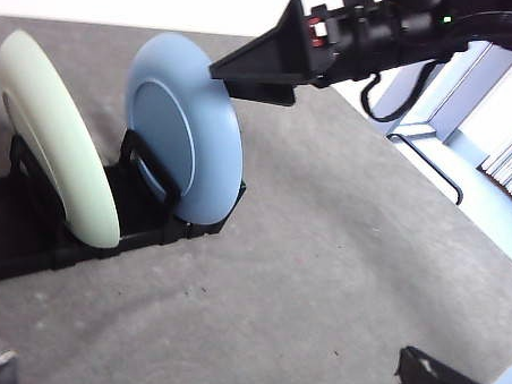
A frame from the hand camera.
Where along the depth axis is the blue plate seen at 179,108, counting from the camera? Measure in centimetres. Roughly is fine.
roughly 48 cm
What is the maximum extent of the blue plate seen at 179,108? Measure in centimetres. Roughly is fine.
roughly 18 cm
